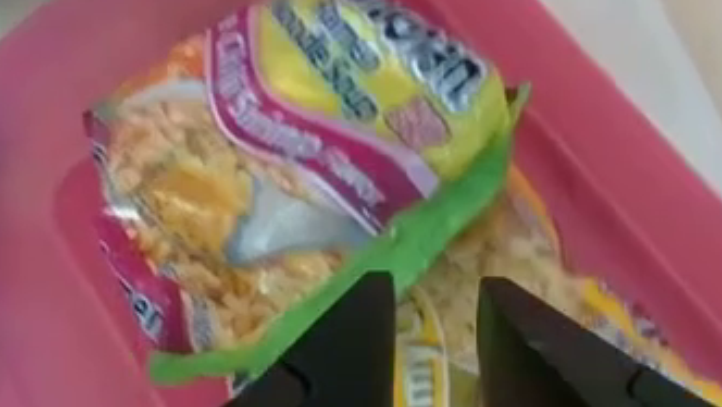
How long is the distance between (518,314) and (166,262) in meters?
0.120

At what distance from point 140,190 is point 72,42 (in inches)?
2.57

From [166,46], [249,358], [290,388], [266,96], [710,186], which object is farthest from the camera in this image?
[166,46]

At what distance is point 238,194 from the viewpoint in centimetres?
18.6

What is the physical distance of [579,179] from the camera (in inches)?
9.39

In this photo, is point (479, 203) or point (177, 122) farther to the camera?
point (177, 122)

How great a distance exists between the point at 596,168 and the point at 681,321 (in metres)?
0.056

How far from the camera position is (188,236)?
0.615 ft

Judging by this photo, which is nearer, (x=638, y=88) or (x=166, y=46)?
(x=638, y=88)

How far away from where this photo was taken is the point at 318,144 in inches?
7.22

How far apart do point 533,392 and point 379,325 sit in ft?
0.063

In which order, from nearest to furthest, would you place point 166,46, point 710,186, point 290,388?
1. point 290,388
2. point 710,186
3. point 166,46

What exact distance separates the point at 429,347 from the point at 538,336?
86 millimetres

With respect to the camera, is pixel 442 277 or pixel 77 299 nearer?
pixel 442 277

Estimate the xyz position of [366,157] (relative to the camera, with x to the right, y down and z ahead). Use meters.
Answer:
(0.001, -0.011, 0.176)

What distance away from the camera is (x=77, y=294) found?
0.878ft

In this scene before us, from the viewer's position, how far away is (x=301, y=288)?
0.558 ft

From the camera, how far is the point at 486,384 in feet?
0.323

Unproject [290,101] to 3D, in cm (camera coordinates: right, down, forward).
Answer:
(-2.0, -2.9, 19.8)

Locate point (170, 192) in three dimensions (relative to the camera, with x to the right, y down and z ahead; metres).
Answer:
(-0.053, -0.003, 0.198)

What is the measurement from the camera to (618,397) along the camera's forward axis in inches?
2.64

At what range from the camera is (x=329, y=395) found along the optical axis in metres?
0.068

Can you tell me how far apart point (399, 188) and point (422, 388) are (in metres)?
0.047
